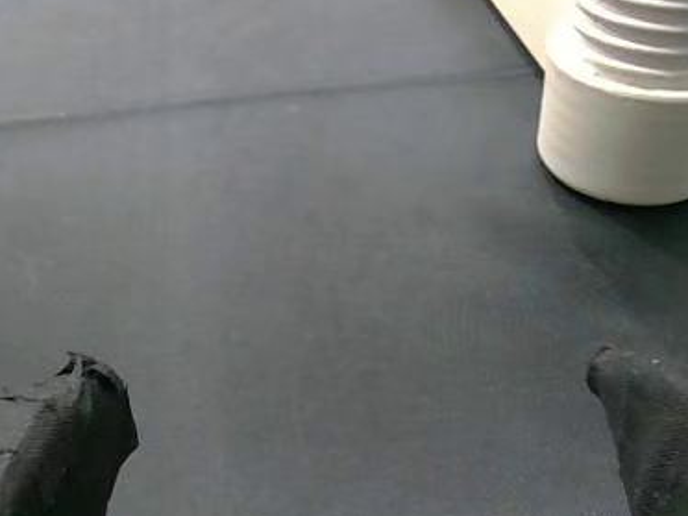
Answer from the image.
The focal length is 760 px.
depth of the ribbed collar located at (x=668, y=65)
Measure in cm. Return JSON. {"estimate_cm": 18.8}
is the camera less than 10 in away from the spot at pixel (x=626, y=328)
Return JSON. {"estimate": true}
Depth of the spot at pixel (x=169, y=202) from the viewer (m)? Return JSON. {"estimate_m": 0.234}
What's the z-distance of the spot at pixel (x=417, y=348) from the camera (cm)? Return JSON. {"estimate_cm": 18.4}
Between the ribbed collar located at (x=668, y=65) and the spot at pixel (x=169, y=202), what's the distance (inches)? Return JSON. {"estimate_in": 5.7}
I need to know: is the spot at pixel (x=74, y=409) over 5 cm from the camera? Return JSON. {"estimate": true}
